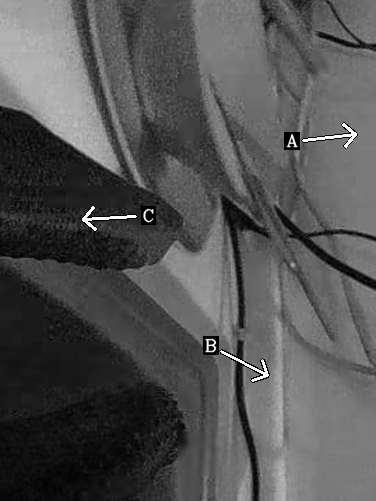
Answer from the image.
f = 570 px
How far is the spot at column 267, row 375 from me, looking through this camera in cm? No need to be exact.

44cm

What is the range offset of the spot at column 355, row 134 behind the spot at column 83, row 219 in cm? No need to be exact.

44cm

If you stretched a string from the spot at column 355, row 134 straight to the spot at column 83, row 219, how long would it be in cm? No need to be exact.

48cm

